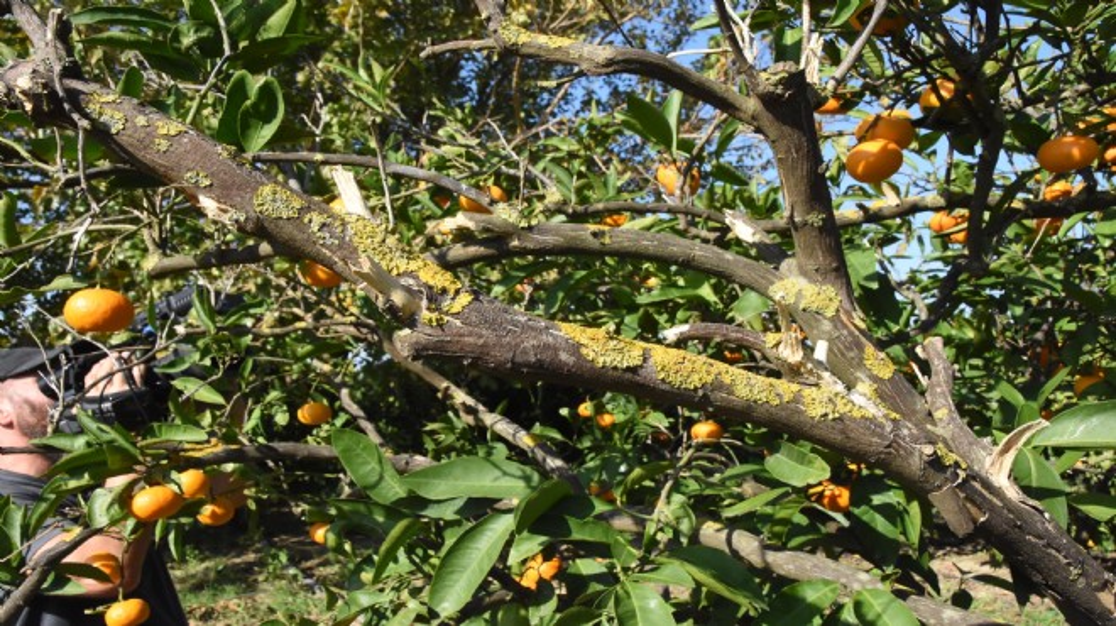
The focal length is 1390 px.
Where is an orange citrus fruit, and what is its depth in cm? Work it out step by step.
Location: (98, 310)
Endpoints: (63, 310), (134, 312)
Apparent size = √((134 − 63)² + (312 − 310)²) = 71 px
Actual size ≈ 6.0 cm
Depth = focal length × actual size / apparent size = 1390 × 6.0 / 71 = 117.5 cm
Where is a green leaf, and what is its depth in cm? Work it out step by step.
Location: (472, 479)
Endpoints: (403, 481), (538, 477)
Apparent size = √((538 − 403)² + (481 − 477)²) = 135 px
Actual size ≈ 9.5 cm
Depth = focal length × actual size / apparent size = 1390 × 9.5 / 135 = 97.8 cm
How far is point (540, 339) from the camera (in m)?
0.828
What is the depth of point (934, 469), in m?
0.902
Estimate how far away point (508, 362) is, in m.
0.817
